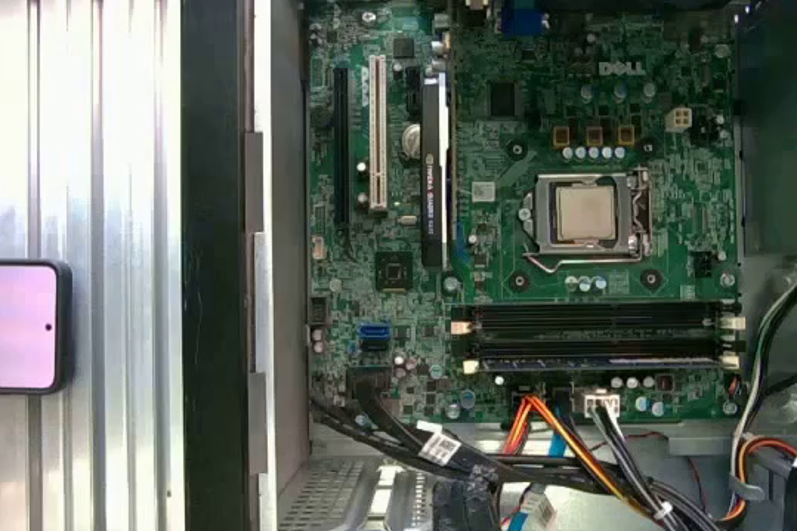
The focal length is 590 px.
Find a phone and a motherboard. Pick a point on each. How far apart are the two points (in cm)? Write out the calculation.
Phone: pixel (11, 305), depth ≈ 36.1 cm
Motherboard: pixel (524, 224), depth ≈ 33.9 cm
Gap across the image ≈ 31.9 cm
Depth gap = 36.1 - 33.9 = 2.2 cm
Total distance = √(gap across the image² + depth gap²) = √(31.9² + 2.2²) = 32.0 cm
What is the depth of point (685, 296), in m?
0.337
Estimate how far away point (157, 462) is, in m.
0.359
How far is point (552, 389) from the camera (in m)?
0.322
